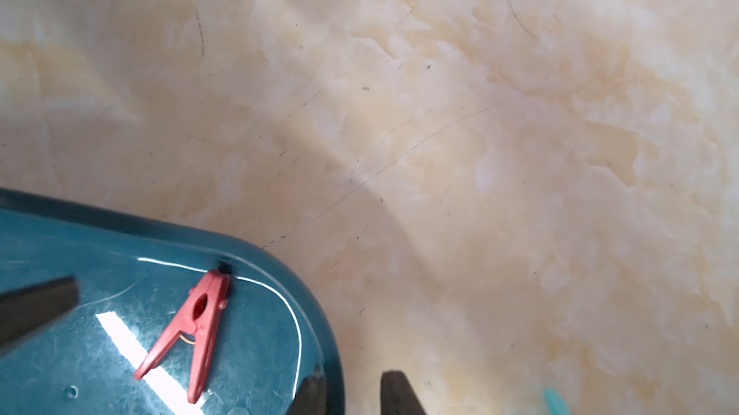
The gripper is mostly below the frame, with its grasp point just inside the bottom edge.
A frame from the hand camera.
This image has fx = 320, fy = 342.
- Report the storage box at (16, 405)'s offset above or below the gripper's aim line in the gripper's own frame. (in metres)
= 0.046 down
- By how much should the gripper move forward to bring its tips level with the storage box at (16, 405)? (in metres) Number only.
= 0.030
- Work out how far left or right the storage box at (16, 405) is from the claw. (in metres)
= 0.155 left
